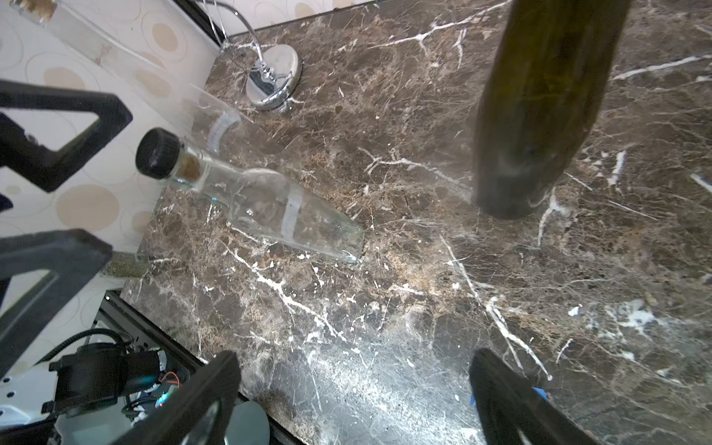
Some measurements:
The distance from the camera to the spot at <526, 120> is 15 cm.
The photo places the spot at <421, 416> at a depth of 29 cm.
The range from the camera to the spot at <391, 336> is 32 cm.
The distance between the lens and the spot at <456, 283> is 31 cm.
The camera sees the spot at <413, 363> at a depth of 30 cm.
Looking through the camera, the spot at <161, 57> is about 65 cm away.
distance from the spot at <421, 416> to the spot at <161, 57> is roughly 92 cm
